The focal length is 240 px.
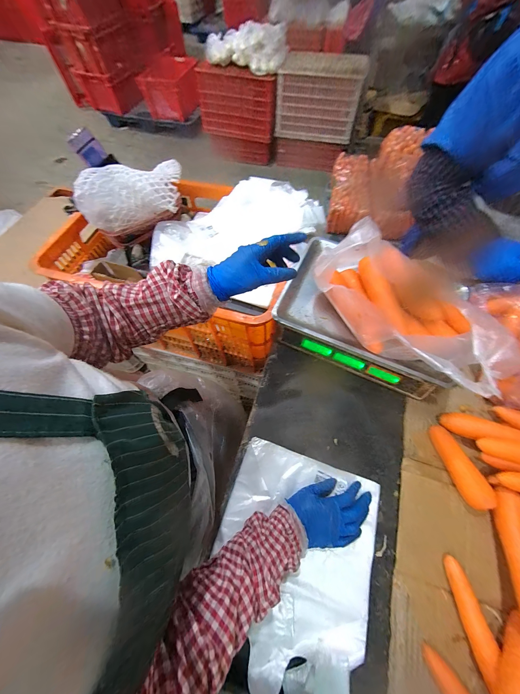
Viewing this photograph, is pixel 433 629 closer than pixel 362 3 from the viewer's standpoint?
Yes

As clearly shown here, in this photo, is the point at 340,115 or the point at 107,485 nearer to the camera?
the point at 107,485

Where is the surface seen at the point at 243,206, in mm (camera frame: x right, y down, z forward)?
(-45, -374, 638)

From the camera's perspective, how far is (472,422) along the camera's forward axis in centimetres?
42.0

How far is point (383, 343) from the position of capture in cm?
40.0

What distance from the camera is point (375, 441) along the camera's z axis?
1.485 ft

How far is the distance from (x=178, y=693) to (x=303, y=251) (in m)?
0.649

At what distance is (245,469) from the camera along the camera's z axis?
42.8 centimetres

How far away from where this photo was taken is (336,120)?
208.5cm

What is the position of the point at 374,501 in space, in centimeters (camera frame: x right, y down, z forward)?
(19.4, 26.2, 40.5)

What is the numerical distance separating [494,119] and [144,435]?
2.422 ft

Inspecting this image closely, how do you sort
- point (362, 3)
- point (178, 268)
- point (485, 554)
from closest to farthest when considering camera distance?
point (178, 268), point (485, 554), point (362, 3)

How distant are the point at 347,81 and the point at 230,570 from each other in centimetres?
292.8

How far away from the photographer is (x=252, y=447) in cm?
43.9

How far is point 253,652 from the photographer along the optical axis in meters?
0.324

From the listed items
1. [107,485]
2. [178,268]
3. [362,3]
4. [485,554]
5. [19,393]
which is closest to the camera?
[19,393]

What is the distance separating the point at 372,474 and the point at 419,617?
182 mm

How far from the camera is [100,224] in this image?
55.5 centimetres

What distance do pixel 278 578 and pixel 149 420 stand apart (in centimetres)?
28.1

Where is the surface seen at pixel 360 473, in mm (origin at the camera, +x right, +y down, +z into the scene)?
(179, 225, 427)

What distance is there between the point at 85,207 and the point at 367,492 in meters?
0.784

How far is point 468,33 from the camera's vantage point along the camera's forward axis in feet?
4.011

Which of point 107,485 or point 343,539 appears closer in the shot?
point 107,485
